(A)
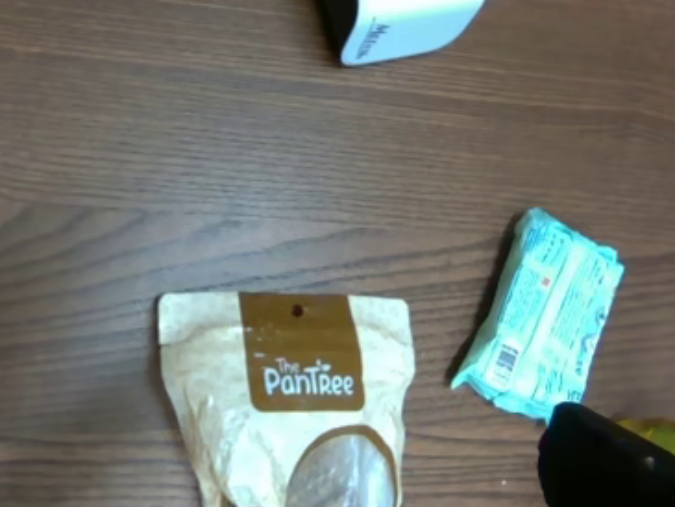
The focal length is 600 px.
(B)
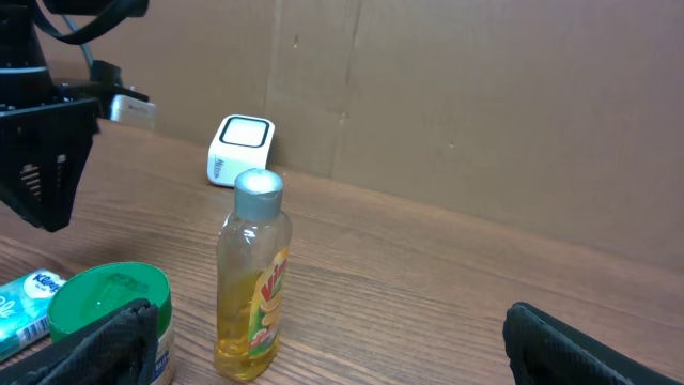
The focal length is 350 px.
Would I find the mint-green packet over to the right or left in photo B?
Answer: left
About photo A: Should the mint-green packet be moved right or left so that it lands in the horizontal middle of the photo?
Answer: left
